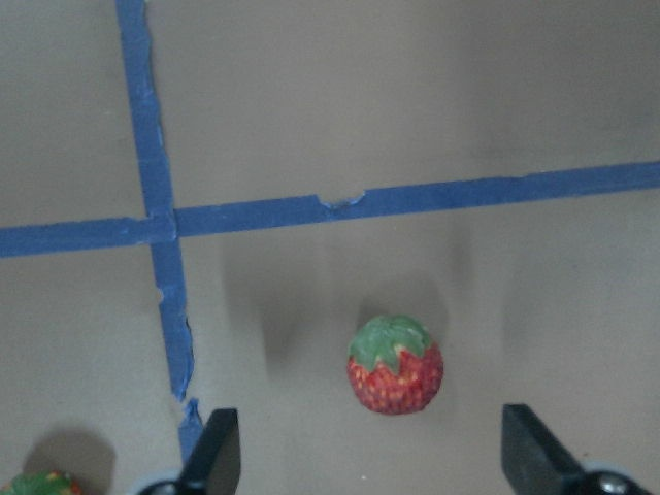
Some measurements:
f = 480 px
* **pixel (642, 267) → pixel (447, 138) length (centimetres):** 9.1
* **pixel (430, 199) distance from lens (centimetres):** 17.0
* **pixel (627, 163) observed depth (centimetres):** 17.4
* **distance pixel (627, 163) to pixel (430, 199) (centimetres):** 7.4
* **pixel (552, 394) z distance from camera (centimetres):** 18.6
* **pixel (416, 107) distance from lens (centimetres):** 16.5
